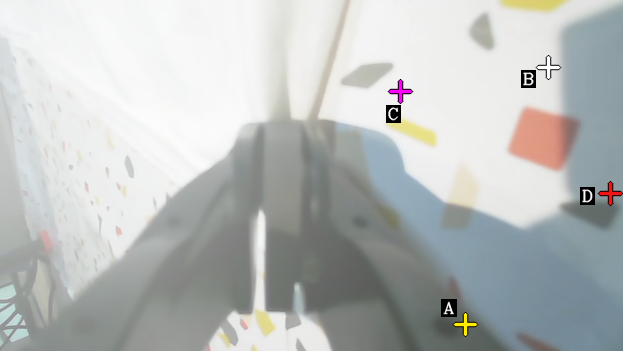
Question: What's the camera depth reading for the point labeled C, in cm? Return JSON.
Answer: {"result_cm": 11.4}

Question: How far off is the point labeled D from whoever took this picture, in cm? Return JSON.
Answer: {"result_cm": 8.8}

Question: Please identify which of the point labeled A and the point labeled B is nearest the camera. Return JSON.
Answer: {"result": "point labeled A"}

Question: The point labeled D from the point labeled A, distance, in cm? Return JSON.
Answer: {"result_cm": 4.3}

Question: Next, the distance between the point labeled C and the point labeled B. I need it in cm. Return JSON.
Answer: {"result_cm": 3.4}

